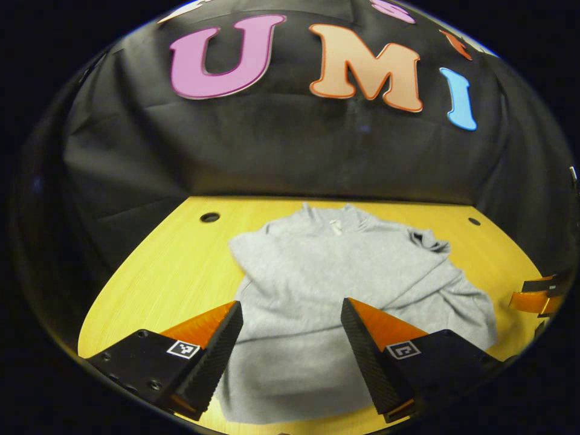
I'm trying to tell which is farther from the camera, point (278, 168) or point (156, 247). Return JSON.
Answer: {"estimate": "point (278, 168)"}
How far does point (190, 301) sit from point (275, 293)? Report lengths in m. A rough figure will do. Return JSON.
Answer: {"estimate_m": 0.14}
How distant is point (396, 89) from point (278, 168)? Report lengths in m. A rough figure will do. Return JSON.
Answer: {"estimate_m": 0.42}
Depth-wise, point (378, 212) or point (190, 301): which comes first? Return JSON.
Answer: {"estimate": "point (190, 301)"}
If I'm looking through this camera, how far away is point (396, 89)? Report lengths in m. A rough figure will do. Return JSON.
Answer: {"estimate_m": 0.34}
How far does the camera sit from point (436, 142)? Report lengths in m. A rough figure will do. Return JSON.
Answer: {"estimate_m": 0.41}
depth from camera for point (275, 293)
Report lengths in m. A rough figure will do. Return JSON.
Answer: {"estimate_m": 0.21}
